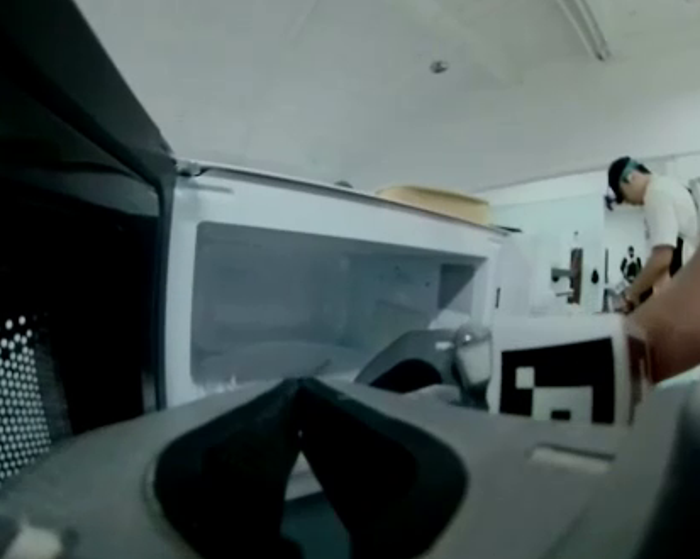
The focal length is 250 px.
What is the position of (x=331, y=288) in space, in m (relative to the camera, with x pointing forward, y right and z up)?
(0.473, -0.033, -0.017)

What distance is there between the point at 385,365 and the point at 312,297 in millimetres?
275

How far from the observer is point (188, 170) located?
10.6 cm

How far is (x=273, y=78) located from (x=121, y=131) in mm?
3516

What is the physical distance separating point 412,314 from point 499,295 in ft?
0.385

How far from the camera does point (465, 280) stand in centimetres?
30.7

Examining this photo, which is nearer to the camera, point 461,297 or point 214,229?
point 214,229

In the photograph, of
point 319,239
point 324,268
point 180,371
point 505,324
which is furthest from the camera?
point 324,268

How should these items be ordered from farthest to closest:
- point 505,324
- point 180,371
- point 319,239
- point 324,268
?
point 324,268, point 505,324, point 319,239, point 180,371

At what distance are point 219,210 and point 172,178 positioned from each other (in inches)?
1.22

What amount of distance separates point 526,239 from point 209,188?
344 millimetres

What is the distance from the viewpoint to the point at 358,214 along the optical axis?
6.86 inches

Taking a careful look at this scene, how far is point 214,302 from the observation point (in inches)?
14.16

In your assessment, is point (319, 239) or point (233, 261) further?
point (233, 261)

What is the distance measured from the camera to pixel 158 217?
8.5cm

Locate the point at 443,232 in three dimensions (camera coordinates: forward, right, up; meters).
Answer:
(0.230, 0.085, 0.041)

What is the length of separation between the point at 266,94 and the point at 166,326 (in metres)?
3.712

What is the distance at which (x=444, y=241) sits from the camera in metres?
0.233

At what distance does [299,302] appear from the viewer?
0.446m

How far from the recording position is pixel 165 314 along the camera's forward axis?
0.347ft

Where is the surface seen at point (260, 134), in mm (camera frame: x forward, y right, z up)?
(3546, -1367, 2349)

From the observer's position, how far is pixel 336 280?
47.4cm

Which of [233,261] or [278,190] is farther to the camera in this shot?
[233,261]
